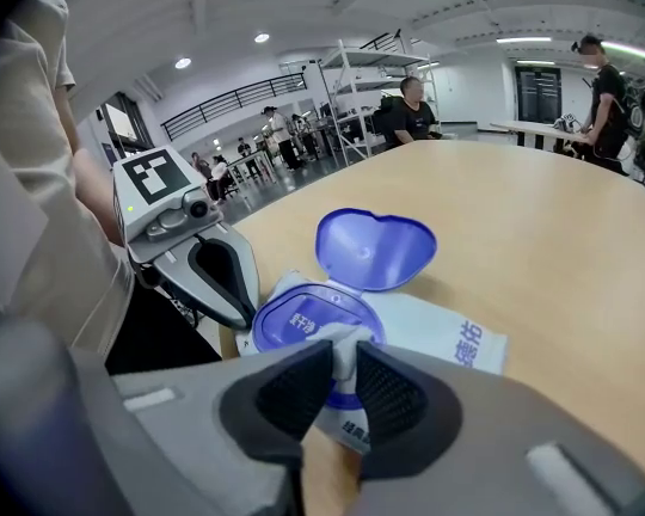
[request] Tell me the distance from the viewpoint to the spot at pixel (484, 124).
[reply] roughly 3763 mm
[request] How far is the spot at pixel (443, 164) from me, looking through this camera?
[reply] roughly 406 mm
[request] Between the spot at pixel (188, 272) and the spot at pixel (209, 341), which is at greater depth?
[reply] the spot at pixel (209, 341)
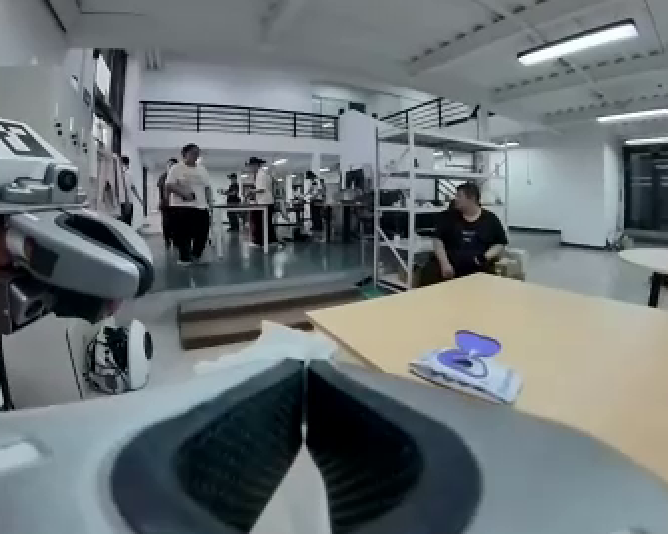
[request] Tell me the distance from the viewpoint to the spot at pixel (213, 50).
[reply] roughly 2367 mm
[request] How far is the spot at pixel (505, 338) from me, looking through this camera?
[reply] roughly 832 mm
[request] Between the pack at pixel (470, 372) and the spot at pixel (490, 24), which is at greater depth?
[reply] the spot at pixel (490, 24)
